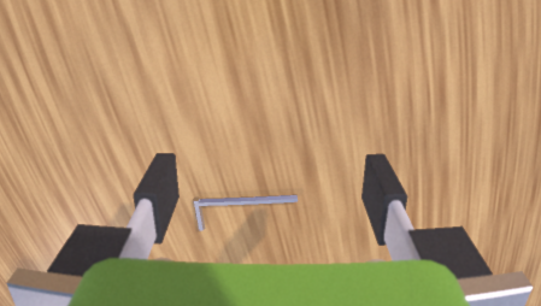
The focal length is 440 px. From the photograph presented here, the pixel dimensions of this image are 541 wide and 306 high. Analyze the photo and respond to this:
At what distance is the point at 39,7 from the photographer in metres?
0.152

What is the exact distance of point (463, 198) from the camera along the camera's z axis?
0.206m

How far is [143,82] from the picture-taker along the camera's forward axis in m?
0.170

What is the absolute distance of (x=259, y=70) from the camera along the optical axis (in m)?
0.169

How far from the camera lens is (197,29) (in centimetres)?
15.9

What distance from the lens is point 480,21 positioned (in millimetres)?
158

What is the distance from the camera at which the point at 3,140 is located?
184mm

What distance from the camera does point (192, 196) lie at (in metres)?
0.201

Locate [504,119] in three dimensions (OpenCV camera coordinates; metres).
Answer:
(0.108, -0.013, 0.183)

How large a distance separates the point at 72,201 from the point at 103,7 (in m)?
0.100

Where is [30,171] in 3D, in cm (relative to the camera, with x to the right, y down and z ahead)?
(-11.7, 1.1, 19.4)
